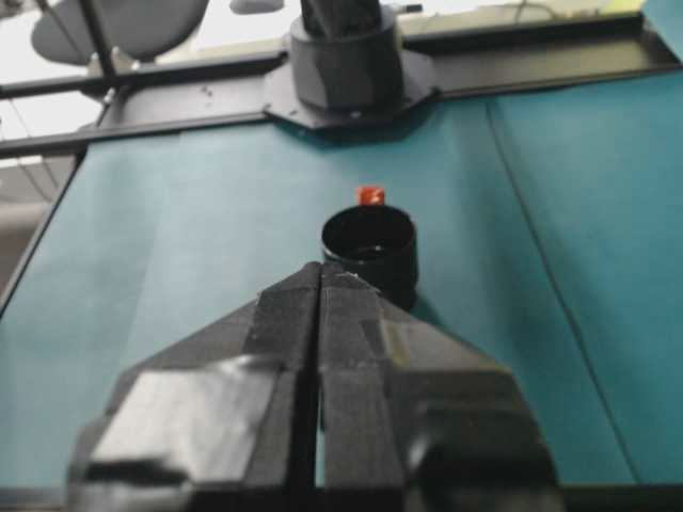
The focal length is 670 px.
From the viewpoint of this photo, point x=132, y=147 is 0.803 metres away.
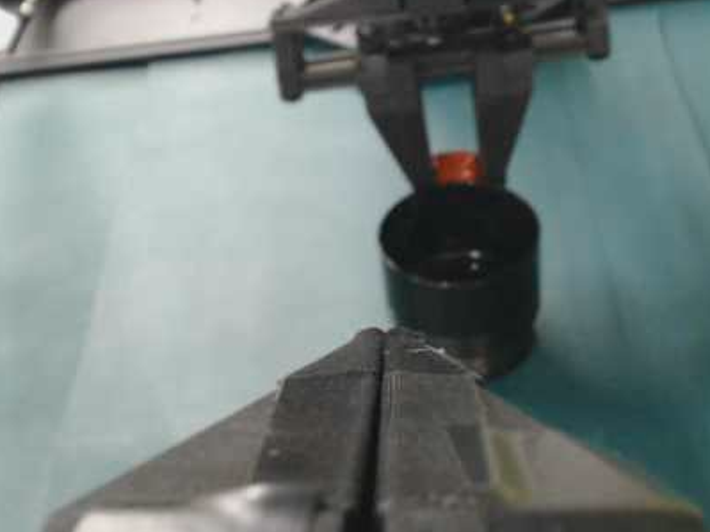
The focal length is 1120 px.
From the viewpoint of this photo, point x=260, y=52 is 0.837 metres away.
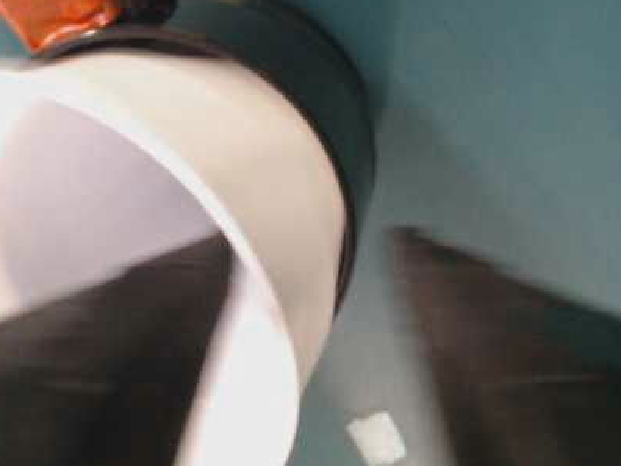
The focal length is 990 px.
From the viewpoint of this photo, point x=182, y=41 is 0.166 metres away.
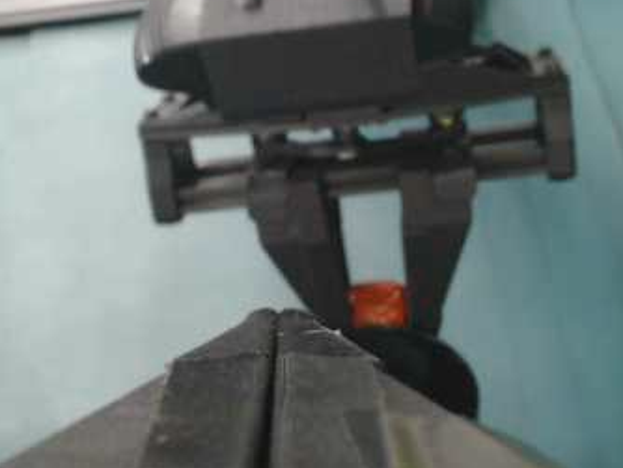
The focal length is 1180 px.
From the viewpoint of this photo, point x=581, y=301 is 0.535 metres away.
